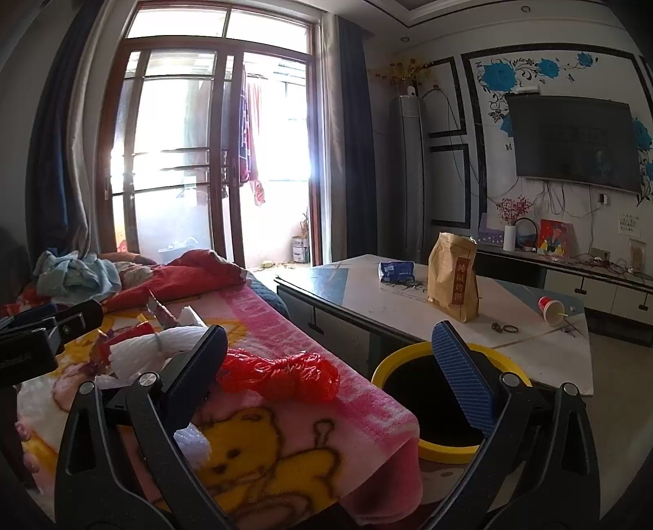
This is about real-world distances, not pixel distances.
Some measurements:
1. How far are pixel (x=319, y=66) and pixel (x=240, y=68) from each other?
Somewhere around 0.733 m.
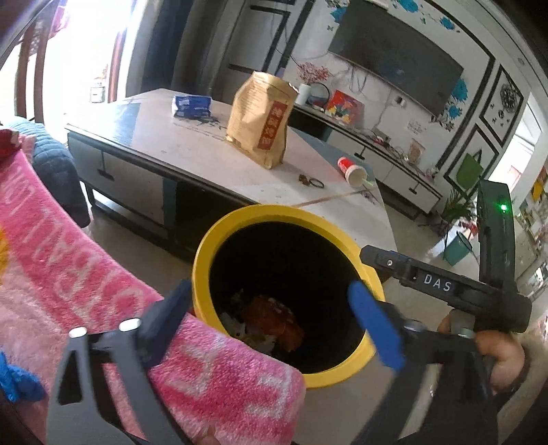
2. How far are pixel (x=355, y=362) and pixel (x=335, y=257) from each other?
Somewhere around 0.190 m.
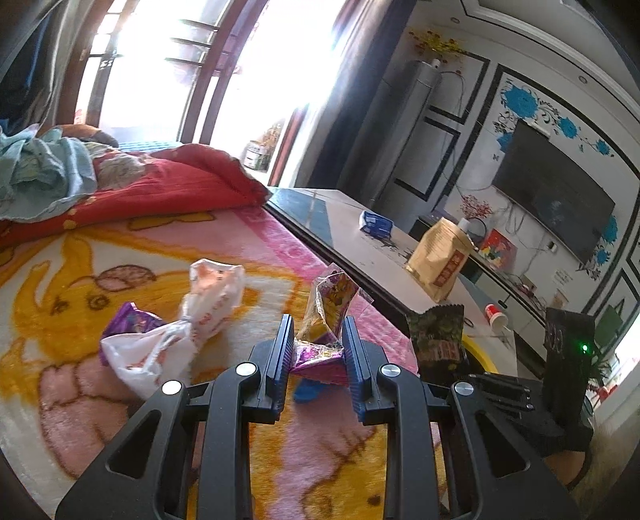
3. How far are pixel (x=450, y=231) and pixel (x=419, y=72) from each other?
Somewhere around 1.866 m.
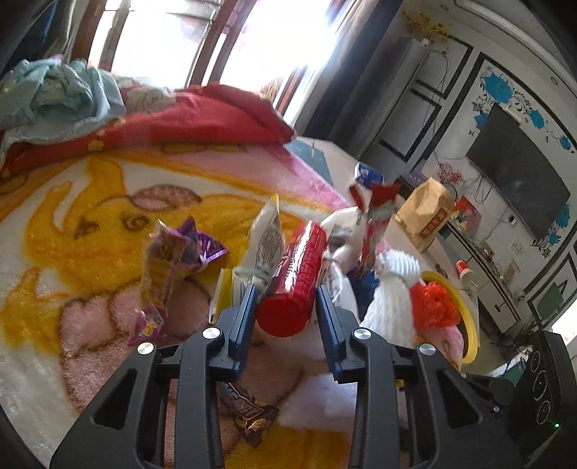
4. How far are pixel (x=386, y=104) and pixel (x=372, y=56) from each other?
Somewhere around 0.523 m.
